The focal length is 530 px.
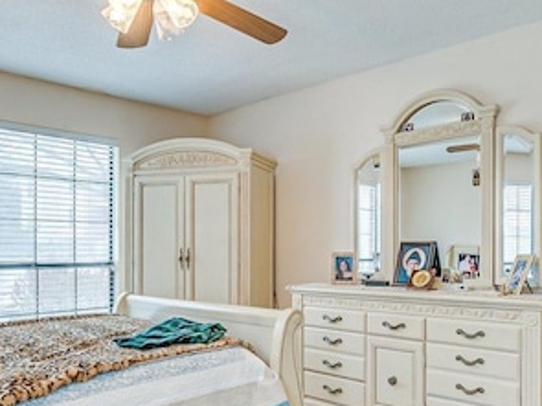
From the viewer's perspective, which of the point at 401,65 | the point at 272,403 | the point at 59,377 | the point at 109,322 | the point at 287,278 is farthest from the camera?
the point at 287,278

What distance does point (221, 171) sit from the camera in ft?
14.5

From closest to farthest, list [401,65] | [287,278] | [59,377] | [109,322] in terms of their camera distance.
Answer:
1. [59,377]
2. [109,322]
3. [401,65]
4. [287,278]

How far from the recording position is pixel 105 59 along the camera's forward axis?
3.94m

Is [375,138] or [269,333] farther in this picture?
[375,138]

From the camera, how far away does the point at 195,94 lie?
477 cm

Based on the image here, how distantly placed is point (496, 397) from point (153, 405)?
1678 mm

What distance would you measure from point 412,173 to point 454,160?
319 mm

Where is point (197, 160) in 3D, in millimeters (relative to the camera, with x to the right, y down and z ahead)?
(-573, -332, 4540)

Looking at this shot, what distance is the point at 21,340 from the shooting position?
2630 mm

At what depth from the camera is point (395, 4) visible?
2.89 metres

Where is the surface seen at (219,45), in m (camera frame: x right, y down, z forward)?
(-0.30, -0.99, 3.57)

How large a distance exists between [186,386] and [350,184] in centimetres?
226

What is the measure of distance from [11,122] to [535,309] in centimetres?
388

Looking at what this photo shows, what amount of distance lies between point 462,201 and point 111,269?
3065mm

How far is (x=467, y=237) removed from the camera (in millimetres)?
3148

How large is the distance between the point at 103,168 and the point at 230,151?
1217 millimetres

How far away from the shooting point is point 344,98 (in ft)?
13.5

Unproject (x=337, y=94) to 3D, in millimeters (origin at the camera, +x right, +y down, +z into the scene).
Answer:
(534, -831, 4191)

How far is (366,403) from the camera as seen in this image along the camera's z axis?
3.13 meters

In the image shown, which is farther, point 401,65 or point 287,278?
point 287,278

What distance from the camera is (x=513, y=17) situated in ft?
9.74

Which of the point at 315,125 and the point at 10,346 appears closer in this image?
the point at 10,346
